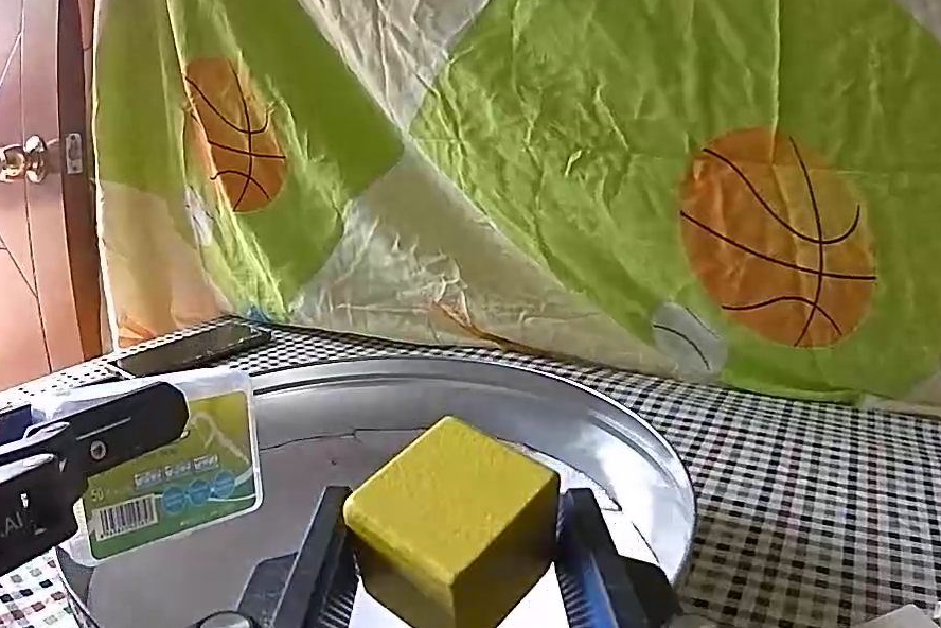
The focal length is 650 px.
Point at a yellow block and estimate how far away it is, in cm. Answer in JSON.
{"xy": [453, 530], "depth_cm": 9.7}
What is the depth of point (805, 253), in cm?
42.2
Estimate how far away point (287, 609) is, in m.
0.079
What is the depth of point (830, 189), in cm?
40.1
